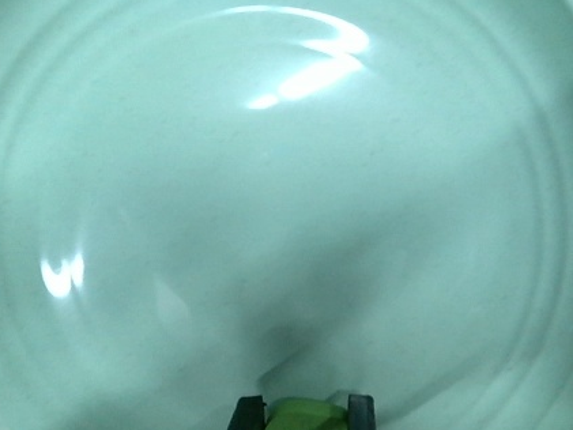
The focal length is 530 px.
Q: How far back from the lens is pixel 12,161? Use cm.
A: ~15.0 cm
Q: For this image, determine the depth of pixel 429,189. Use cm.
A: ~14.9 cm
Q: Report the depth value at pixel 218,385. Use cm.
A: ~16.1 cm
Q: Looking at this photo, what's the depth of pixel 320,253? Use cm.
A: ~15.4 cm
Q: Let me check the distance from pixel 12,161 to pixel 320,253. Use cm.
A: ~8.8 cm
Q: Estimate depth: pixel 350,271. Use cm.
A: ~15.4 cm
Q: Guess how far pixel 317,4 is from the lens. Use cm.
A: ~14.1 cm
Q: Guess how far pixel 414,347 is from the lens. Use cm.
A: ~15.7 cm
